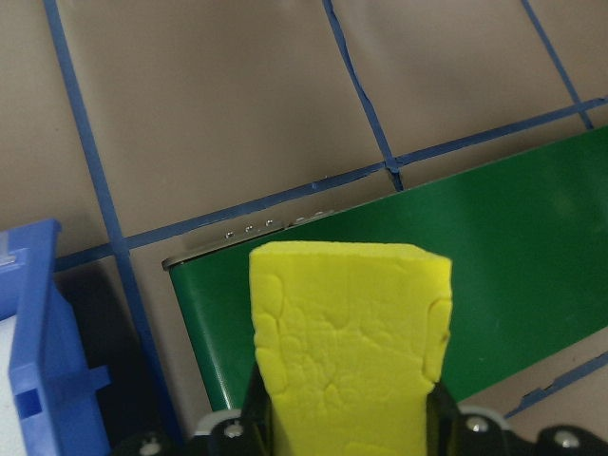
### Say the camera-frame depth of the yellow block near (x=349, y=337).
Around 12.8 cm.

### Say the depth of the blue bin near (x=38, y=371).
Around 18.9 cm.

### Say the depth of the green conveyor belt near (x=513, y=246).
Around 33.7 cm.

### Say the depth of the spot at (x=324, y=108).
Around 40.3 cm.

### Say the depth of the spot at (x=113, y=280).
Around 33.1 cm.

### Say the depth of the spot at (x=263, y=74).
Around 39.8 cm.

